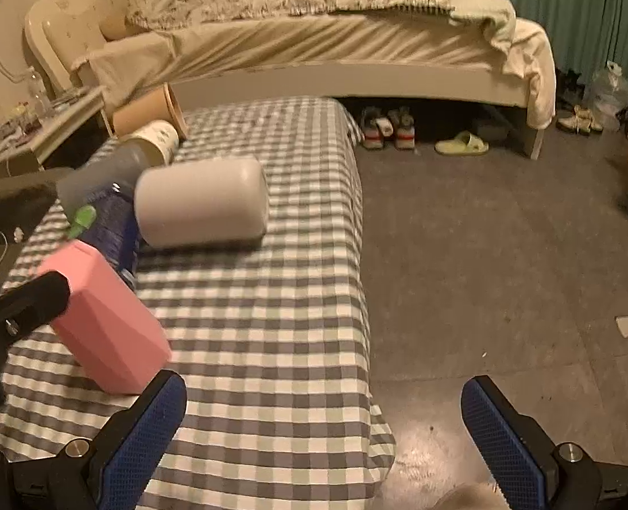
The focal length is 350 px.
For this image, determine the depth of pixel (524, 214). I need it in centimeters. About 107.1 cm.
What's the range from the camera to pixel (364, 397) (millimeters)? About 202 mm.
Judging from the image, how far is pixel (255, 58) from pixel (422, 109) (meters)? About 0.776 m.
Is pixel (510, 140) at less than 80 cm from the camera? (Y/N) N.
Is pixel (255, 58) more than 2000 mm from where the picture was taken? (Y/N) N.
